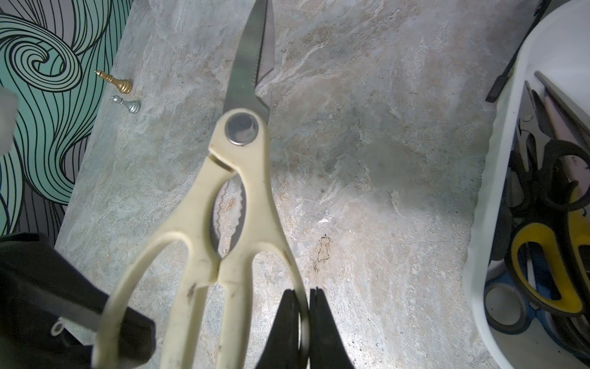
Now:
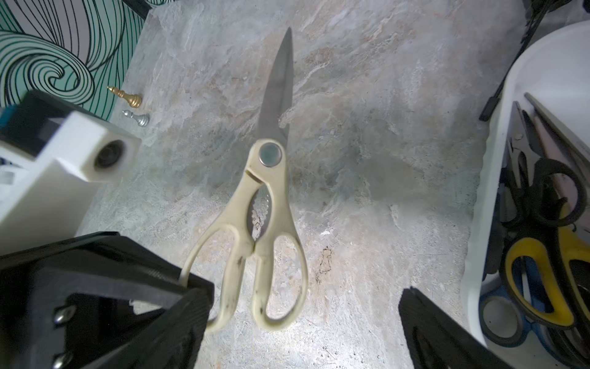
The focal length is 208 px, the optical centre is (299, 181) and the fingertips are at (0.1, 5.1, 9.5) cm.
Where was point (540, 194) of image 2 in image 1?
[550, 178]
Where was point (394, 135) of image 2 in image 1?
[396, 118]
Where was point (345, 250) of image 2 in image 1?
[344, 238]
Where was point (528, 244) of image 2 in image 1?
[534, 230]
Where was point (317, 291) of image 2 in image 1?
[315, 279]
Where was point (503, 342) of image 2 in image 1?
[505, 329]
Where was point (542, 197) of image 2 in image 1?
[552, 181]
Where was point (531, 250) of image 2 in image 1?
[537, 235]
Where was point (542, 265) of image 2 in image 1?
[549, 251]
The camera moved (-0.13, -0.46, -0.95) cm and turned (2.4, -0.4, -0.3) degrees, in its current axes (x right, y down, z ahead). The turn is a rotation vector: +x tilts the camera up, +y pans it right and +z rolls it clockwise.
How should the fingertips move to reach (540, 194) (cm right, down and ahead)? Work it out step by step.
Match in image 1: (550, 178)
Lens distortion: small
With the camera's turn undone = (550, 178) rotated by (-2.4, 0.4, 0.3) degrees = (554, 188)
Parallax in x = 554 - 540 = 14 px
Pixels from centre = 554 - 299 = 255 px
Depth = (focal length * move right - pixels from centre * move ahead) / parallax = (208 * (-0.13) - 255 * (-0.95)) / 14 = (-27.04 - (-242.25)) / 14 = 215.21 / 14 = 15.4 cm
Right of the camera ≈ 18.0 cm
Down from the camera ≈ 0.9 cm
Offset = (right, down, depth) - fingertips = (18.0, 0.9, 15.4) - (0.1, 5.1, 9.5) = (17.9, -4.2, 5.9) cm
Between the fingers? no
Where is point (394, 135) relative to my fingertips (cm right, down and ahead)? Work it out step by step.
Match in image 1: (396, 118)
Lens distortion: small
With the camera's turn undone = (396, 118) rotated by (-2.4, 0.4, 0.3) degrees = (397, 128)
Parallax in y = 128 - 135 = -7 px, too small to triangulate
Estimated depth ≈ 23.9 cm
Right of the camera ≈ 11.0 cm
Down from the camera ≈ -5.0 cm
Offset = (right, down, depth) - fingertips = (11.0, -5.0, 23.9) - (0.1, 5.1, 9.5) = (10.9, -10.1, 14.4) cm
Between the fingers? no
